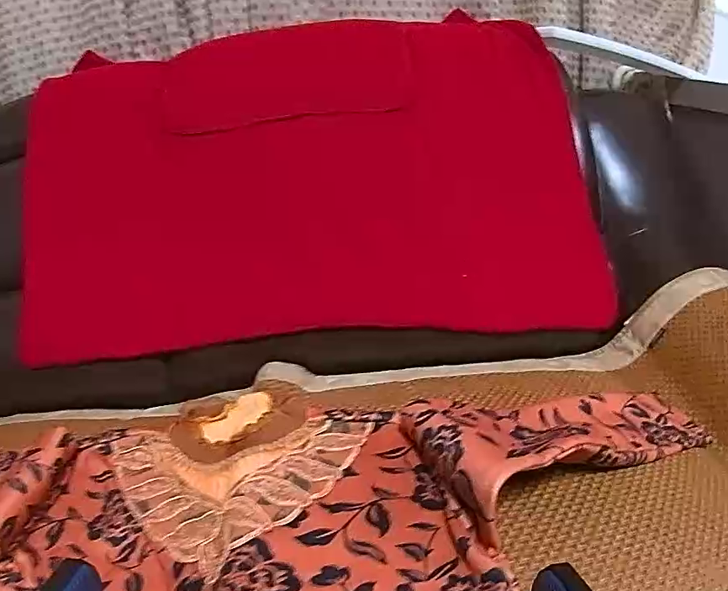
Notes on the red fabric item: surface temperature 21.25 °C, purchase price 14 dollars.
Distance from the spot at x=606, y=301 to the spot at x=565, y=5, in cm? Answer in JSON.
=> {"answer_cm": 92}
which is nearer, the spot at x=565, y=5 or the spot at x=84, y=276
Answer in JSON.
=> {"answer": "spot at x=84, y=276"}
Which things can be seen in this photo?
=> Red cloth, floral blouse, woven mat, dark sofa, curtain, gripper tips
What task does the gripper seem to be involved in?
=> Handling or folding clothes
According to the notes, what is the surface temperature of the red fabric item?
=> Its surface temperature is 21.25 °C.
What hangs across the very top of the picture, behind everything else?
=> A patterned curtain
how far apart the point @ x=304, y=222 and the spot at x=37, y=238
(Unit: cm) Answer in JSON.
=> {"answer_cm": 43}
